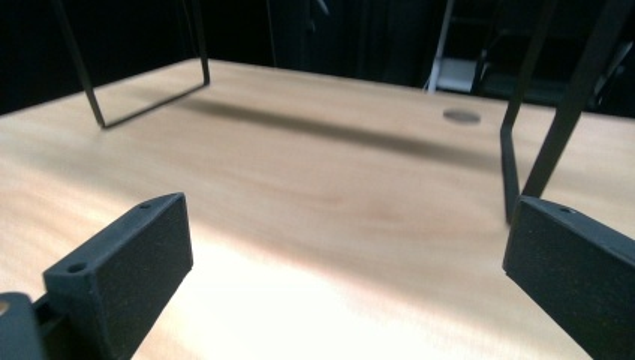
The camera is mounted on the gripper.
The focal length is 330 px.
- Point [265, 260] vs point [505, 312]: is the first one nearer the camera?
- nope
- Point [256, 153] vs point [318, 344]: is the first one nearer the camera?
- nope
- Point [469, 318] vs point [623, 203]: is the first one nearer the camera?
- yep
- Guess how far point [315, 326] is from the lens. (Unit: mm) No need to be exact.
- approx. 225 millimeters
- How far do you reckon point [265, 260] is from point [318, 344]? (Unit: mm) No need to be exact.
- approx. 87 millimeters
